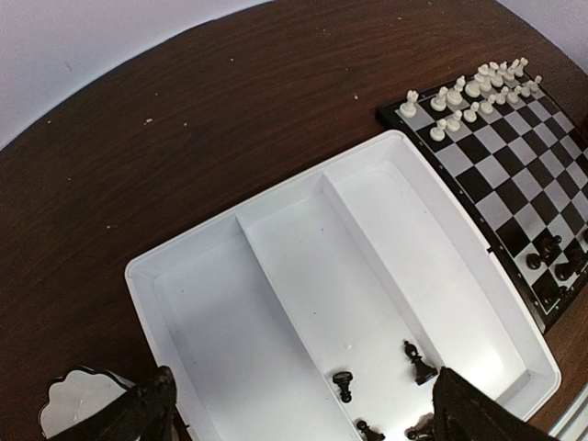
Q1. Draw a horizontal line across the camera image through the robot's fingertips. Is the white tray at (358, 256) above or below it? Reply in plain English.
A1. The white tray at (358, 256) appears above the robot's fingertips in the camera image.

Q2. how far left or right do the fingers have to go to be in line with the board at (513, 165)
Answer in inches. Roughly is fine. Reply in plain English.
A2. The TCP must translate sideways to align with the board at (513, 165), by 9 inches to the right.

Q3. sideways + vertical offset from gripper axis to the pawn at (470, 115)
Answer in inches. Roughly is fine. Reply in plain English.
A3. The in-plane displacement from the gripper axis to the pawn at (470, 115) amounts to 7 inches to the right and 3 inches up.

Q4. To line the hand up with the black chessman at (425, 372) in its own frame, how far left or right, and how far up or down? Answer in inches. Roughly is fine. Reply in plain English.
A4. The alignment correction needed for the black chessman at (425, 372) in the gripper's frame is 4 inches to the right and 4 inches down.

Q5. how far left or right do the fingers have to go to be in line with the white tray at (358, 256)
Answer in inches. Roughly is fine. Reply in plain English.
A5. The TCP must translate sideways to align with the white tray at (358, 256), by 2 inches to the right.

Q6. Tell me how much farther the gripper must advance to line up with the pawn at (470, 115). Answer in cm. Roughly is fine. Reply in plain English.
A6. The pawn at (470, 115) lies ahead of the gripper tips, along the gripper axis, by 26 centimetres.

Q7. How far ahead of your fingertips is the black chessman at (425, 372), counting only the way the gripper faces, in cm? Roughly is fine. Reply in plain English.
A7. The approach depth from the fingertips to the black chessman at (425, 372) is about 8 centimetres.

